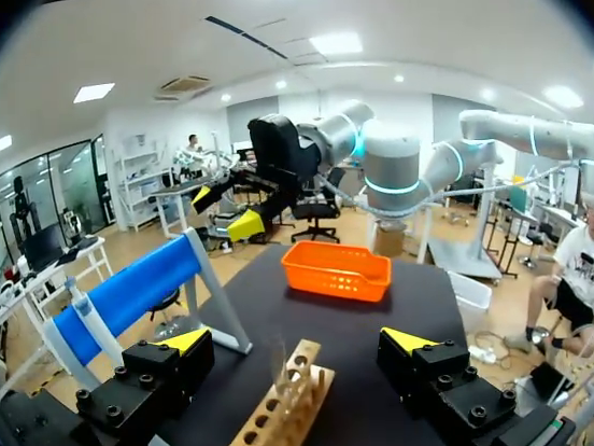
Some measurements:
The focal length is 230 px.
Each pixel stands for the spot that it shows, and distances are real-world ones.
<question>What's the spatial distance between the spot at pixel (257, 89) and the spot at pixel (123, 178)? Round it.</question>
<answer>Best guess: 338 cm.</answer>
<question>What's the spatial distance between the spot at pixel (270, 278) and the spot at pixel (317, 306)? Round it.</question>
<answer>Best guess: 19 cm.</answer>
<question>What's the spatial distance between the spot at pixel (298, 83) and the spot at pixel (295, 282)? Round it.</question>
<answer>Best guess: 480 cm.</answer>
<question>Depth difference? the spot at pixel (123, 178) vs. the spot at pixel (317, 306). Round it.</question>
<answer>Approximately 289 cm.</answer>
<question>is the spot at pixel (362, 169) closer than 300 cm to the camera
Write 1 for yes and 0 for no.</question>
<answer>0</answer>
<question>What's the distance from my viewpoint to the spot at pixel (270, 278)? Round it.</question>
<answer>Approximately 69 cm.</answer>
